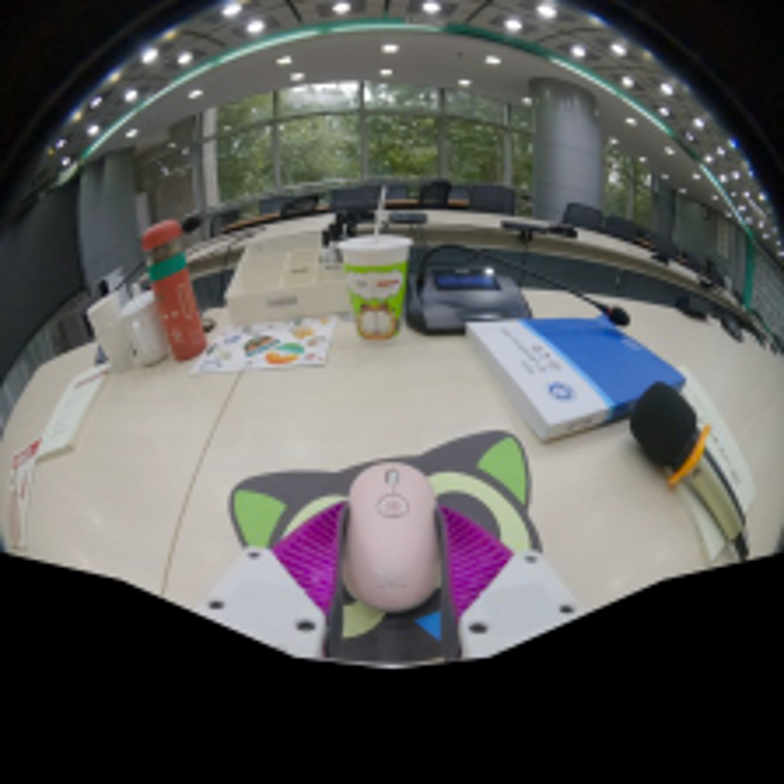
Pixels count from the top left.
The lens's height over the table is 20.5cm.
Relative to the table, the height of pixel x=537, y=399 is 2.7cm.
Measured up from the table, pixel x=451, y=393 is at 0.0cm.
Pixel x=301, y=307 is 2.0cm above the table.
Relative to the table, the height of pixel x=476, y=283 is 5.2cm.
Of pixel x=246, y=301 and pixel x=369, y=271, pixel x=246, y=301 is lower.
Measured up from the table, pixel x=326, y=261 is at 7.9cm.
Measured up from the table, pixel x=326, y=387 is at 0.0cm.
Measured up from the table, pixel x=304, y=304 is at 2.5cm.
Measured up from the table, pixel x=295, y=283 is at 5.6cm.
